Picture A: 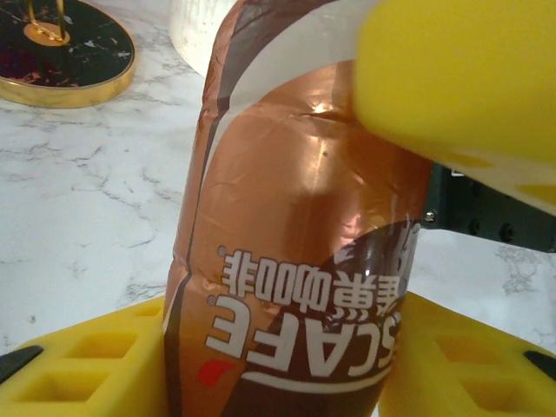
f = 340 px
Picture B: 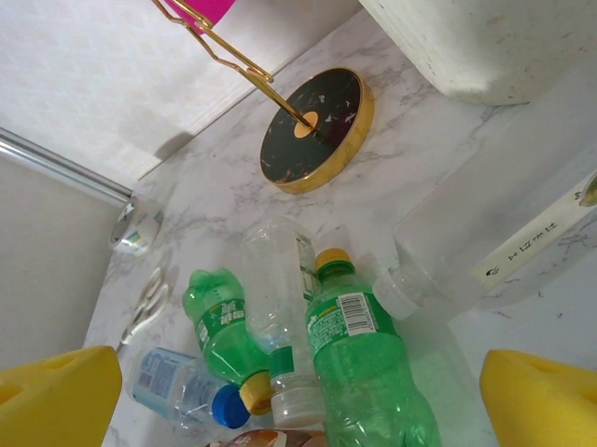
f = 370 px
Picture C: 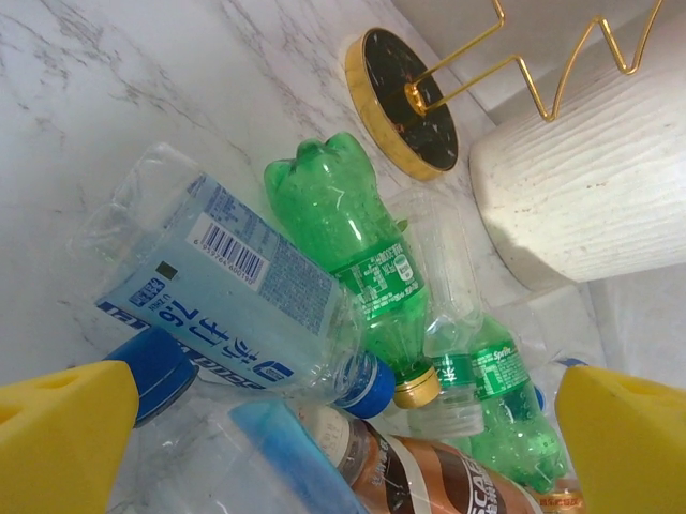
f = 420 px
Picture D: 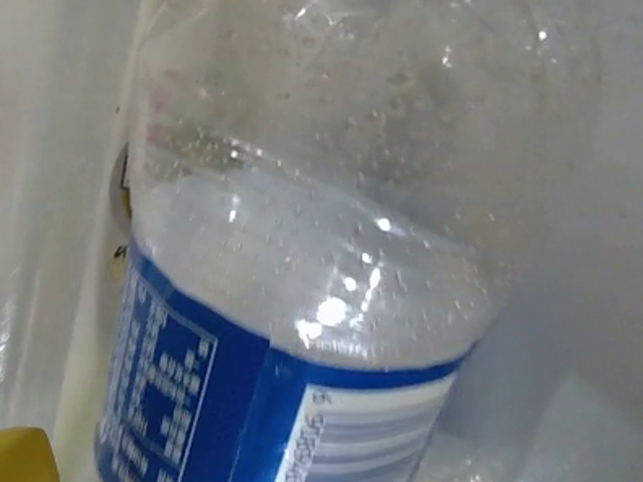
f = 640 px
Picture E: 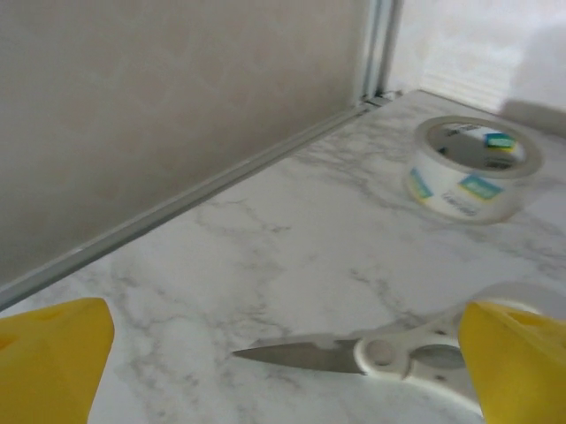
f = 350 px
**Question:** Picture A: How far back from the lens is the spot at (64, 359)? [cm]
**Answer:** 6.2 cm.

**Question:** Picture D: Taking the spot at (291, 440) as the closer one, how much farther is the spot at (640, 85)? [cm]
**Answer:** Estimated 2.0 cm.

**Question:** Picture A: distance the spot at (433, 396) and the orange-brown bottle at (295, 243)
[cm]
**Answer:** Around 3.7 cm, point to point.

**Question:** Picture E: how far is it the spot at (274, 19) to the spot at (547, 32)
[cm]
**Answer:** Close to 29.3 cm.

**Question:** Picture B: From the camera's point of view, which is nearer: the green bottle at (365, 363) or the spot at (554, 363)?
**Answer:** The spot at (554, 363) is the nearer one.

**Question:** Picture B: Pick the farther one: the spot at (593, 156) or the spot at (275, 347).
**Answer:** It would be the spot at (275, 347).

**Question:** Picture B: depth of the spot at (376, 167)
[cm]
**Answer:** Maybe 34.3 cm.

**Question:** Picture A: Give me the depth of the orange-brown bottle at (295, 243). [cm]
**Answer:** I'd estimate 5.7 cm.

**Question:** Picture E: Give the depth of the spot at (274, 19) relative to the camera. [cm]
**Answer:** Somewhere near 36.7 cm.

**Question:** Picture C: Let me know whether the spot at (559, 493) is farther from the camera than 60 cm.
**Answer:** no

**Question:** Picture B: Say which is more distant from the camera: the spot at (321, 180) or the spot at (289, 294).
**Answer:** The farther one is the spot at (321, 180).

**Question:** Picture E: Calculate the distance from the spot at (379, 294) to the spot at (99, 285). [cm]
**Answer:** approx 19.7 cm

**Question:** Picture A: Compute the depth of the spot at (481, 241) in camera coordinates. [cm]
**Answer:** 43.1 cm or so.

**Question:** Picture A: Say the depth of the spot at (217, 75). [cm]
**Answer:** Approximately 6.8 cm.

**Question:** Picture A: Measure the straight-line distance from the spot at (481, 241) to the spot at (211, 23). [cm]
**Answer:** It comes to 41.2 cm.

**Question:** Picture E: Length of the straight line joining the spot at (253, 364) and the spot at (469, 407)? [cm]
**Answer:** approx 11.8 cm

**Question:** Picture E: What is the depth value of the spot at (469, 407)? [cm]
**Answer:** Roughly 17.9 cm.

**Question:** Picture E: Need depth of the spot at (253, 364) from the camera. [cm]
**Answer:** Estimated at 20.2 cm.

